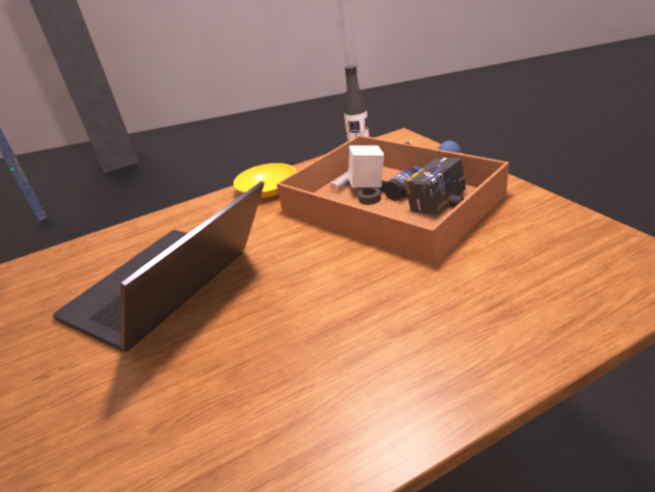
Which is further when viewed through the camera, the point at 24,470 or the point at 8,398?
the point at 8,398

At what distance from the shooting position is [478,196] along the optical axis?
941mm

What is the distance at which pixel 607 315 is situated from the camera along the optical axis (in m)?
0.719

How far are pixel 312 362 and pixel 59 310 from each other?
51.2 cm

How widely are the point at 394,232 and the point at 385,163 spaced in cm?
37.9

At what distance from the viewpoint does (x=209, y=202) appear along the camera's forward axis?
47.95 inches

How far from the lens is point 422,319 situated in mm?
765

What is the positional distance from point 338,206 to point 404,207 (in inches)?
6.65

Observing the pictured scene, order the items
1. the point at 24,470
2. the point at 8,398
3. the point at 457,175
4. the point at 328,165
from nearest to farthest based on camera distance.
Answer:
the point at 24,470 → the point at 8,398 → the point at 457,175 → the point at 328,165

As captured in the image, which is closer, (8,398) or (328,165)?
(8,398)

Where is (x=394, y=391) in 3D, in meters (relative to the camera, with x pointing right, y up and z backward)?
(0.091, -0.198, -0.658)

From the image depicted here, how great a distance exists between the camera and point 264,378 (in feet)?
2.331

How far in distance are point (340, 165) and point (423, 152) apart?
0.212 m

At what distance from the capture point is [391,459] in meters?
0.577

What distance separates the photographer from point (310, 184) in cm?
115.7

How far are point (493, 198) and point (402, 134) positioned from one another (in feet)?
1.588

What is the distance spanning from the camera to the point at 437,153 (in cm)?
111.0

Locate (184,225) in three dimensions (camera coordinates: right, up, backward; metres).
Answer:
(-0.336, 0.049, -1.136)

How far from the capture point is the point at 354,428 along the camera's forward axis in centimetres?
62.0

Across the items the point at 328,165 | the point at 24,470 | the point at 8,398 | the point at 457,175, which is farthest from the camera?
the point at 328,165

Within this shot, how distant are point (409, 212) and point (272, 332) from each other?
0.419 metres

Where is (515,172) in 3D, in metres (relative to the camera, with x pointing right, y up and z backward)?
(1.051, 0.414, -2.706)
